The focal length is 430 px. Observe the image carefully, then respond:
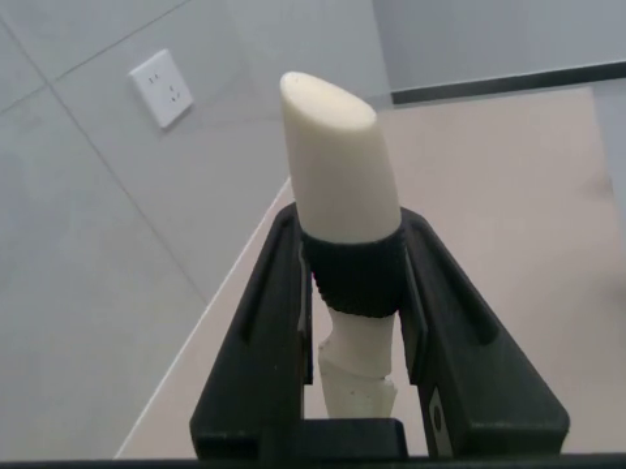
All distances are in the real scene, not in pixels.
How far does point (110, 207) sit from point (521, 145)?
724mm

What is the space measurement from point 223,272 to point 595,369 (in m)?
0.547

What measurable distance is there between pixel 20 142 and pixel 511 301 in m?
0.599

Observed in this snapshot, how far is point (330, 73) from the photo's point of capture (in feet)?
3.731

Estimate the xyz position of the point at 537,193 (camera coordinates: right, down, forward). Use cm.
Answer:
(37.2, -6.8, 69.8)

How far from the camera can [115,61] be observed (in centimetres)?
53.1

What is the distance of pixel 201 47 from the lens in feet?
2.218

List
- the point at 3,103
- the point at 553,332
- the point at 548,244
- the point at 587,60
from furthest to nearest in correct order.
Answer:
1. the point at 587,60
2. the point at 548,244
3. the point at 553,332
4. the point at 3,103

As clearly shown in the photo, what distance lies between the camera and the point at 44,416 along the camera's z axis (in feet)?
1.498

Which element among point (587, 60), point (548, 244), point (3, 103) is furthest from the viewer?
point (587, 60)

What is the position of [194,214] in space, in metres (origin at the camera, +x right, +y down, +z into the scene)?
(-0.185, -0.032, 0.667)

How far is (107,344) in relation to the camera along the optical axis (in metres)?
0.525

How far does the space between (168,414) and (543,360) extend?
473mm

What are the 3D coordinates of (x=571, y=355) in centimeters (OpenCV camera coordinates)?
(29.6, 13.8, 47.8)

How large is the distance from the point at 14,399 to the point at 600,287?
685mm

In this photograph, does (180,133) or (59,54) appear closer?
(59,54)

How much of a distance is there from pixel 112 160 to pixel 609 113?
8.463 feet

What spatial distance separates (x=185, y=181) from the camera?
2.125 ft

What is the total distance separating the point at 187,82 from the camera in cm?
64.9

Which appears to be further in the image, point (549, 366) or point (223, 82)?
point (223, 82)

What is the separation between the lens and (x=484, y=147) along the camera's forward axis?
843mm

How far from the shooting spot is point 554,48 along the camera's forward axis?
2310 mm

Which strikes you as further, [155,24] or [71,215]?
[155,24]
